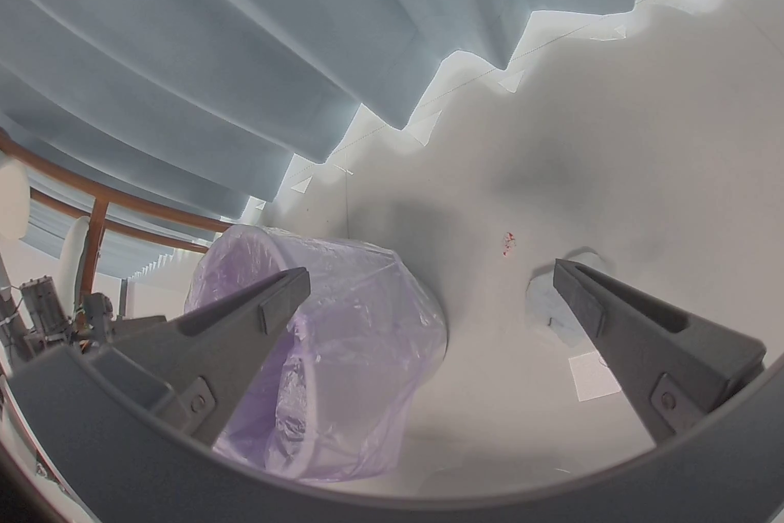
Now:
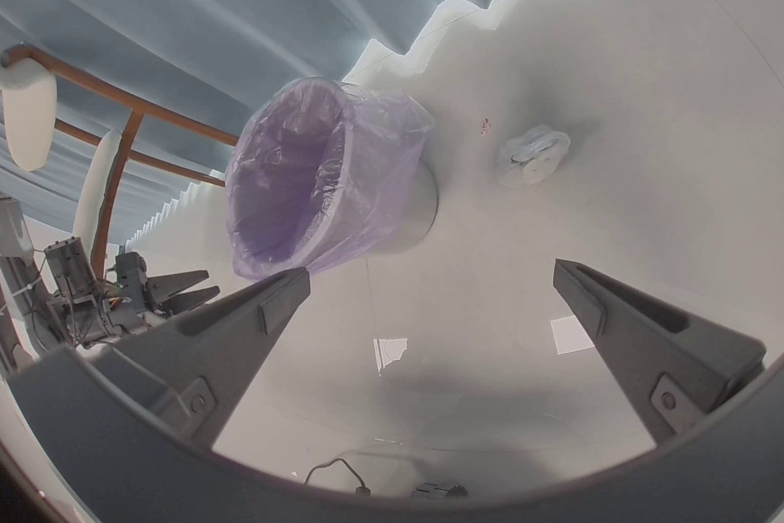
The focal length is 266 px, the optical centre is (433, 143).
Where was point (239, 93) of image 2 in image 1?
[208, 172]
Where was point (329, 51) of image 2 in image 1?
[309, 125]
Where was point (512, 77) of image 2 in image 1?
[544, 171]
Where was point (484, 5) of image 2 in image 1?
[502, 66]
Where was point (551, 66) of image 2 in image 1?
[596, 156]
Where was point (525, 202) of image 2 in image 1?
[561, 353]
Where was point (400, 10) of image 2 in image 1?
[393, 76]
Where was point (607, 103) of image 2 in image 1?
[672, 218]
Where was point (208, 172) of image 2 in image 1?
[194, 240]
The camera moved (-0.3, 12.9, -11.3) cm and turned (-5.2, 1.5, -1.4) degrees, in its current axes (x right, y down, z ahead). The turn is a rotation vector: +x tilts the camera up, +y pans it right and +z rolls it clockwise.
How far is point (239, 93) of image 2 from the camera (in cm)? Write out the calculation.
Match in image 1: (208, 172)
Lens distortion: too large to triangulate
Depth by eye: about 56.2 cm
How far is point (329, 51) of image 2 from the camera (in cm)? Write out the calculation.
Match in image 1: (309, 125)
Lens distortion: too large to triangulate
Depth by eye: about 57.2 cm
